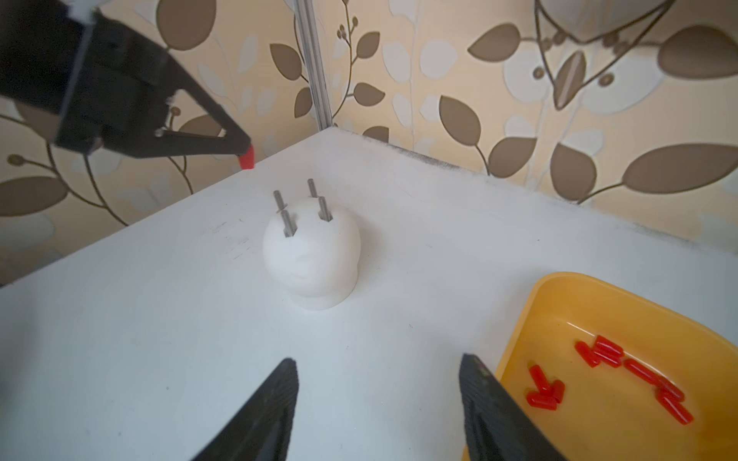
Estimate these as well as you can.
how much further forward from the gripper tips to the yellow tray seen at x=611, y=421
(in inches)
2.8 in.
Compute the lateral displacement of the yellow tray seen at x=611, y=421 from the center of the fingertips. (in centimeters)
20.8 cm to the right.
